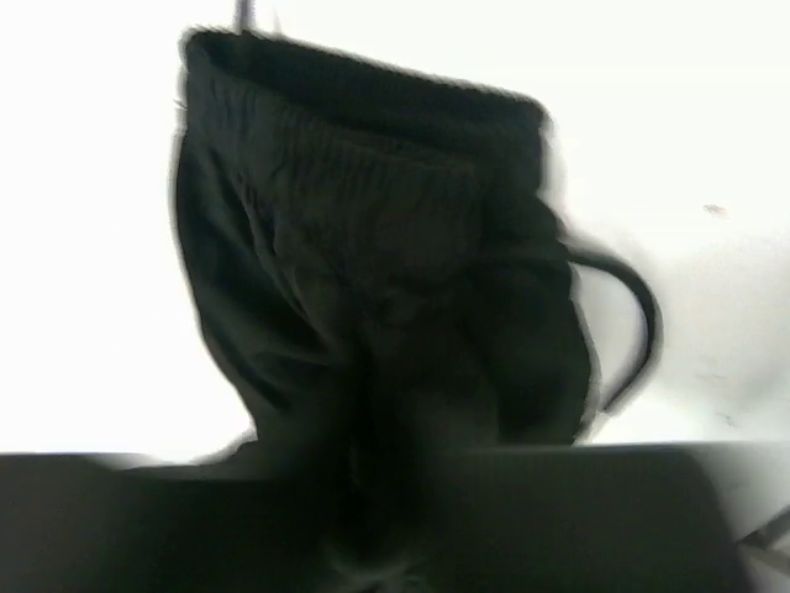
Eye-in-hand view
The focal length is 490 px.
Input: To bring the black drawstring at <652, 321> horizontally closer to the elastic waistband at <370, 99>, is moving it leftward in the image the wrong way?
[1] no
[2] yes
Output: [1]
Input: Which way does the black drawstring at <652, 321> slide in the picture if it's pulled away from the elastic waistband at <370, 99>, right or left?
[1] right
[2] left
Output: [1]
